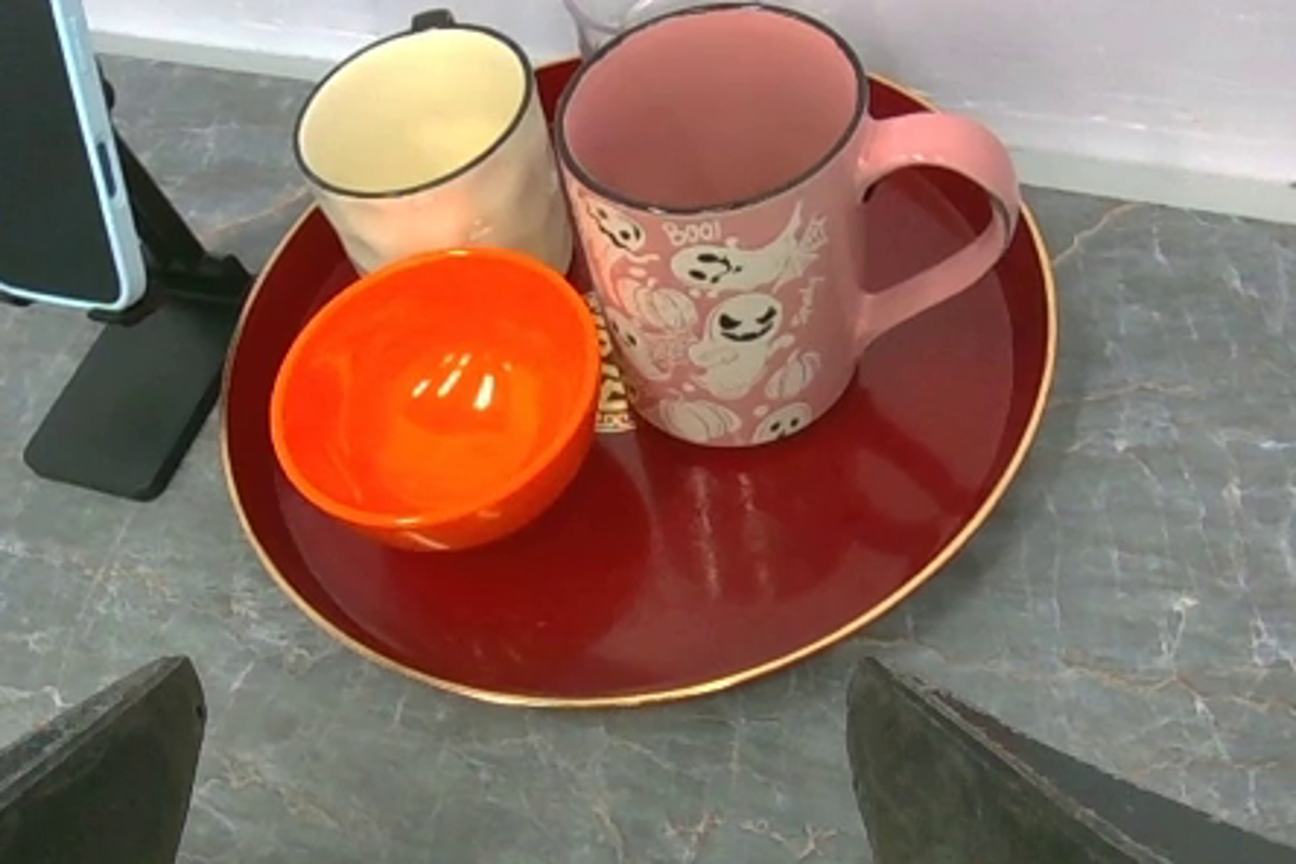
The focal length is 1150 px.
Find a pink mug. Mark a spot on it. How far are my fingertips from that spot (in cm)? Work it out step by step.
Where the fingertips would meet: pixel (523, 690), depth ≈ 14.9 cm
Pink mug: pixel (722, 147), depth ≈ 34.0 cm
Forward = object depth - fingertip depth = 34.0 - 14.9 = 19.1 cm
Right of the fingertips ≈ 5.7 cm
Down from the fingertips ≈ -13.5 cm
Straight-line distance = sqrt(forward^2 + right^2 + down^2) = sqrt(19.1^2 + 5.7^2 + (-13.5)^2) = 24.1 cm
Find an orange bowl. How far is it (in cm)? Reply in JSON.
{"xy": [436, 395], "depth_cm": 40.0}
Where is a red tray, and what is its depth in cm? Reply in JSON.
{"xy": [690, 570], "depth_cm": 37.7}
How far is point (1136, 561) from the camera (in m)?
0.349
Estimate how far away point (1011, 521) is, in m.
0.366
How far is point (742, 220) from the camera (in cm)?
30.1
